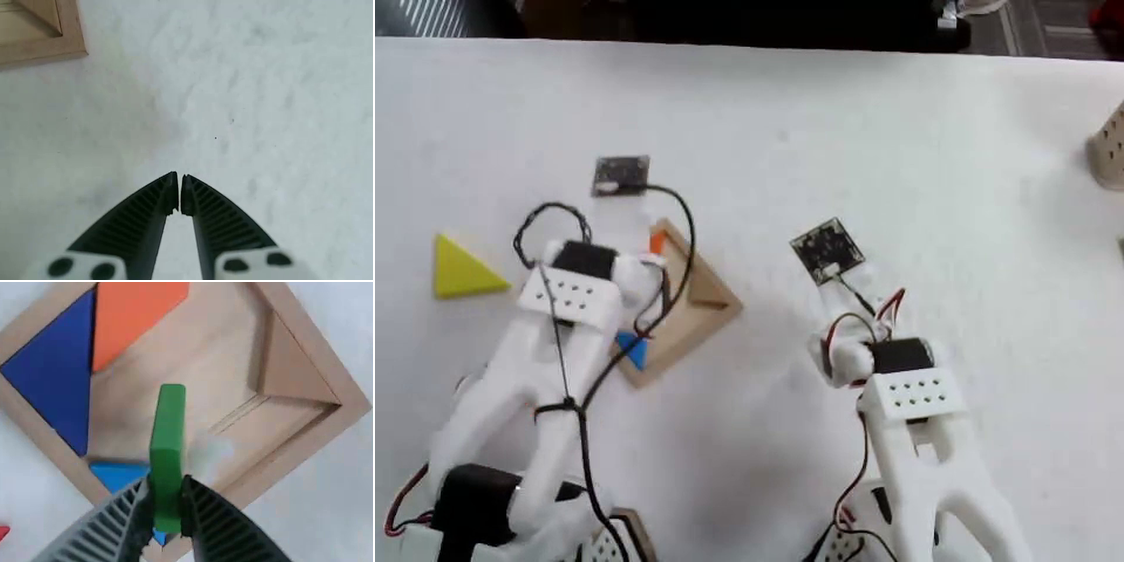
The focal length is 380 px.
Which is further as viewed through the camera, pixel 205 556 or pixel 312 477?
pixel 312 477

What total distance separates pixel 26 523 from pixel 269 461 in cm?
11.4

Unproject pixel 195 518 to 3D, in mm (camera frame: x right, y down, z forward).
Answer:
(2, 26, 106)

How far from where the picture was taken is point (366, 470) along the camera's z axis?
18.3 cm

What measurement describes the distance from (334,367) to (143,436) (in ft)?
0.291

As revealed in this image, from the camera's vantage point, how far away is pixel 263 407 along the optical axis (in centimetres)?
17.3

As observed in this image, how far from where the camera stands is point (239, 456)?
0.576ft

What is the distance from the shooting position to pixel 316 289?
168 millimetres

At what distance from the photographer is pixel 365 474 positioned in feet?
0.600

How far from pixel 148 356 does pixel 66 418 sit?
1.70 inches

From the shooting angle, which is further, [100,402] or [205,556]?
[100,402]

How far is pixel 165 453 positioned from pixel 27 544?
4.08 inches

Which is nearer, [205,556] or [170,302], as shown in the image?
[205,556]

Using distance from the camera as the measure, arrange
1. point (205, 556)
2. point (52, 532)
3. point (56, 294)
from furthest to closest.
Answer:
1. point (52, 532)
2. point (56, 294)
3. point (205, 556)

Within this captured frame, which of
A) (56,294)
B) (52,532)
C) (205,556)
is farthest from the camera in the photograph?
(52,532)

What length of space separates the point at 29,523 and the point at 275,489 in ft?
0.375

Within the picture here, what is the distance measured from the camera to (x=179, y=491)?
119 millimetres

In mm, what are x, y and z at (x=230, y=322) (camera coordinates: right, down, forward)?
(19, -42, 165)

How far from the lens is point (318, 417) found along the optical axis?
175 mm

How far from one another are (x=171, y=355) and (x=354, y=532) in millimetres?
122

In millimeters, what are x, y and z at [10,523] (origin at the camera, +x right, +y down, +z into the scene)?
(-80, 46, 175)

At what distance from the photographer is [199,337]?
0.165m

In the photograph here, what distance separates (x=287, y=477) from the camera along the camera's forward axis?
0.593 ft
